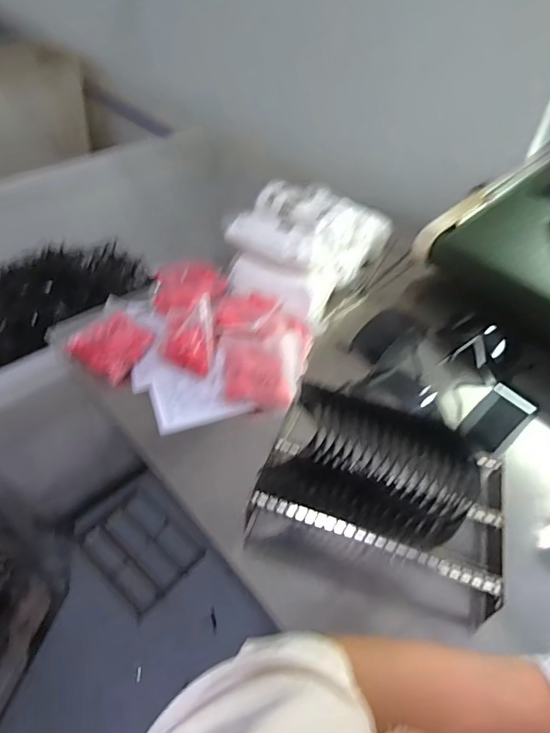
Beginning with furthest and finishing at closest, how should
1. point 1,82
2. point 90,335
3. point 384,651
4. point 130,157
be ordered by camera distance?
point 1,82 > point 130,157 > point 90,335 > point 384,651

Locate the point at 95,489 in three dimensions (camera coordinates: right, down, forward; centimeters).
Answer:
(-49.6, 33.8, 129.0)

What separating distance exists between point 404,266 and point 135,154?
1.078 metres

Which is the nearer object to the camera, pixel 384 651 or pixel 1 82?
pixel 384 651

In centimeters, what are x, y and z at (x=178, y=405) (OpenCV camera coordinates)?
(-15.4, 6.3, 74.7)

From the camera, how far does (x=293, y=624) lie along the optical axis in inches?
25.74

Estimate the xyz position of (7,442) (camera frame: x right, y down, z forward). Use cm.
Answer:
(-59.2, 16.8, 103.4)

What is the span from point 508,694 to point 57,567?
1255 millimetres

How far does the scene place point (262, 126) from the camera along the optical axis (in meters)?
1.672

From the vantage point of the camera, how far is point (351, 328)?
88.8 cm

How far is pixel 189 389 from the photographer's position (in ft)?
2.501

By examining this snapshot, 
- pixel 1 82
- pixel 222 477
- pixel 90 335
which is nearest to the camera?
pixel 222 477

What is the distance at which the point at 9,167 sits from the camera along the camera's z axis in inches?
85.63

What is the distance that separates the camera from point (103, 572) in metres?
1.295

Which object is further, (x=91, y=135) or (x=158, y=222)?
(x=91, y=135)

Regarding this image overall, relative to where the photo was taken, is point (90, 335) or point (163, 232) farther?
point (163, 232)

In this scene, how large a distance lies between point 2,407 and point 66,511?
1.215 ft

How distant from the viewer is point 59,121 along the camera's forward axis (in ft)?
7.128

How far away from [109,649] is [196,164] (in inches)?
59.58

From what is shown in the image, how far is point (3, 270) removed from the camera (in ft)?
4.420

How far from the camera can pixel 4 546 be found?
1048 mm

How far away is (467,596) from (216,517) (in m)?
0.346

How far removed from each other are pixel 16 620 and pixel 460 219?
136.6cm
